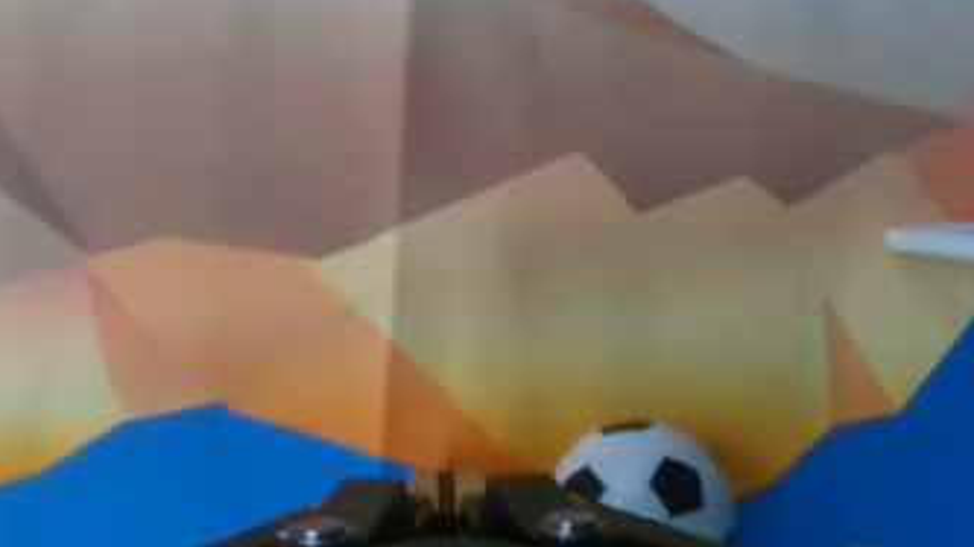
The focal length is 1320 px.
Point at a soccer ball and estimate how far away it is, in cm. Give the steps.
Pixel: (642, 472)
Edges: (574, 445), (729, 496)
Span in pixels = √((729 - 574)² + (496 - 445)²) = 163 px
True span ≈ 2.8 cm
Distance = focal length · true span / span in pixels = 1320 · 2.8 / 163 = 22.7 cm
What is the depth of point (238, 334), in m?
0.255
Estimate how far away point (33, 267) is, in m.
0.255
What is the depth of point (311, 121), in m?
0.259
